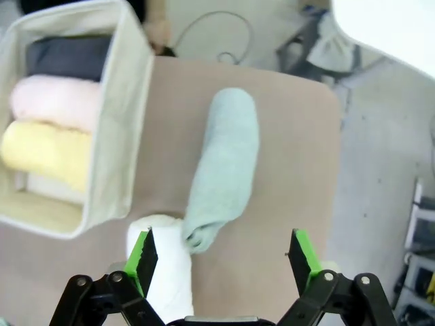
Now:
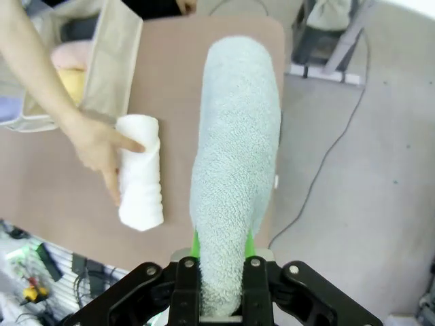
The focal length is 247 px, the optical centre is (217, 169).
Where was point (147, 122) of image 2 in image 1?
[179, 233]
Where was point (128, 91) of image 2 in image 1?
[133, 167]
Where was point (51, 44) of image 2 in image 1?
[11, 75]
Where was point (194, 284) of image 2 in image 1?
on the gripper
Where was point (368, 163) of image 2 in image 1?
[341, 199]
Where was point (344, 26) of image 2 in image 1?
[347, 68]
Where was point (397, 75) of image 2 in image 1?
[376, 111]
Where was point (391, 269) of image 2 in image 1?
hidden
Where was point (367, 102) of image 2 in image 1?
[345, 138]
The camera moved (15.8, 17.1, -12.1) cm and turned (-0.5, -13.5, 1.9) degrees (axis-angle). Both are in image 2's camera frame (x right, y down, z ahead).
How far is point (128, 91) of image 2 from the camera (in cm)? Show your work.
Same point in image 1: (133, 167)
Lens distortion: too large to triangulate
Depth ≈ 50.6 cm
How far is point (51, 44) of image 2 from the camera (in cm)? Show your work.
Same point in image 1: (11, 75)
Lens distortion: too large to triangulate
Depth ≈ 45.9 cm
